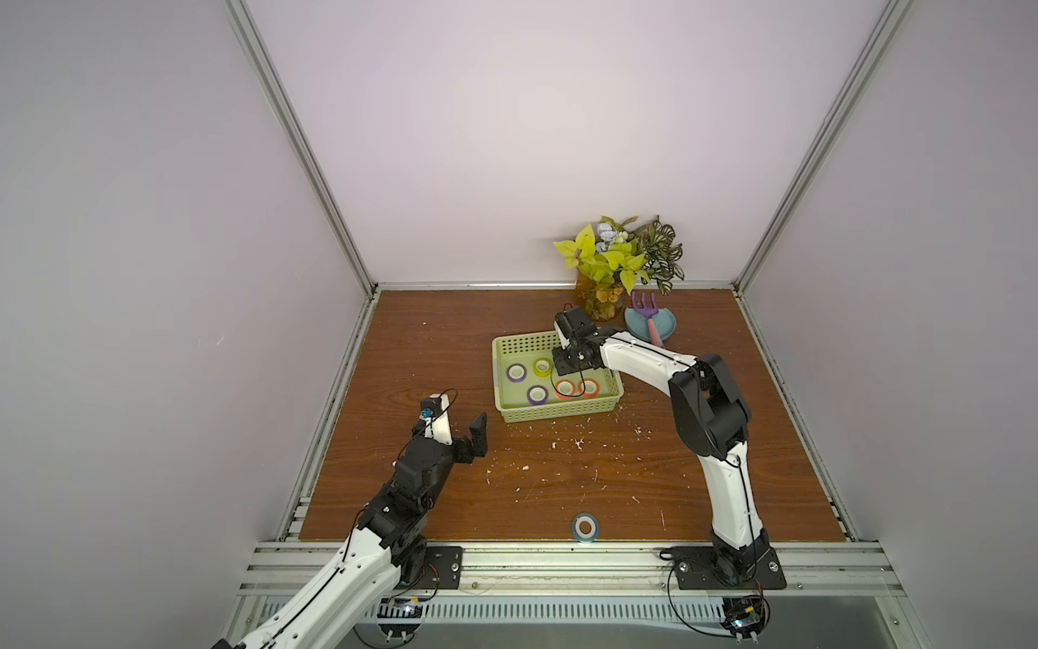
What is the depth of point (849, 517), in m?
0.850
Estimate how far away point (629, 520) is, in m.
0.810
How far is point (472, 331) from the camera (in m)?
1.129
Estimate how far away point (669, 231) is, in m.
0.971
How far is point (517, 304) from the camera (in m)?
1.193
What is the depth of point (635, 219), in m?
1.032
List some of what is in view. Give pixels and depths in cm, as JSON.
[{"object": "blue tape roll", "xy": [585, 525], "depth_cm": 79.8}, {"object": "amber vase with flowers", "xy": [607, 258], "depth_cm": 93.1}]
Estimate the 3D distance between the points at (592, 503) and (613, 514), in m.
0.047
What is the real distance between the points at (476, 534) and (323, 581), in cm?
33.3
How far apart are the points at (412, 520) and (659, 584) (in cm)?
48.1
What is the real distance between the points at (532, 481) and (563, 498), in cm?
7.6
